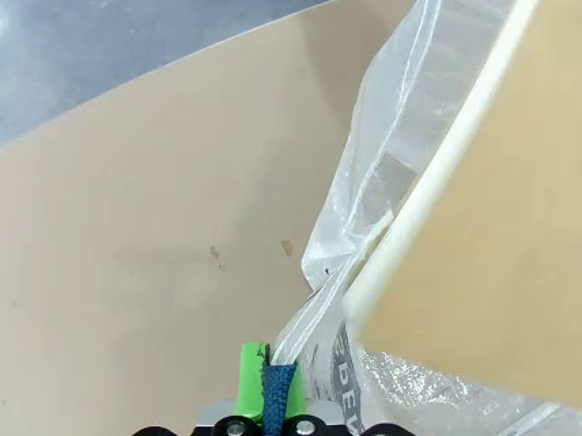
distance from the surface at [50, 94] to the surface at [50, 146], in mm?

Taking depth into account, the surface at [50, 94] and the surface at [50, 146] are 1110 mm apart.

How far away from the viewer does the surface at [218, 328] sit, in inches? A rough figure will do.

Looking through the camera, the surface at [218, 328] is about 15 in away.

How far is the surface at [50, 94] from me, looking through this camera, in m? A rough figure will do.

The surface at [50, 94] sits 1.34 m from the camera.

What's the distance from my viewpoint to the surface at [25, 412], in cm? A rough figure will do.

The distance between the lens and the surface at [25, 412] is 37 cm.

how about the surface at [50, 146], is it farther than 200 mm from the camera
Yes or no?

Yes

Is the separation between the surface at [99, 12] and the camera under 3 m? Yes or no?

Yes

